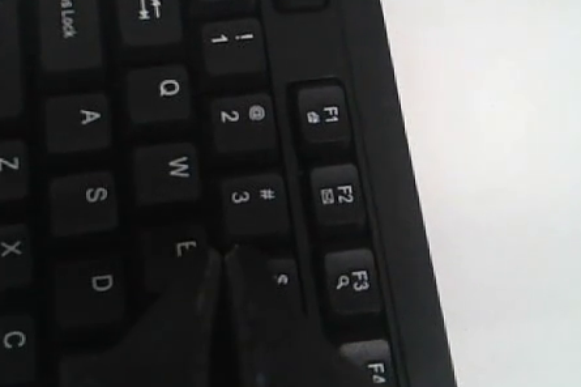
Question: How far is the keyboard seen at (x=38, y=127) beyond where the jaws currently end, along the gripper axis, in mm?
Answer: about 38 millimeters

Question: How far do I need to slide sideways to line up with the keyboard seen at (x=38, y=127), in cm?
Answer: left by 4.1 centimeters

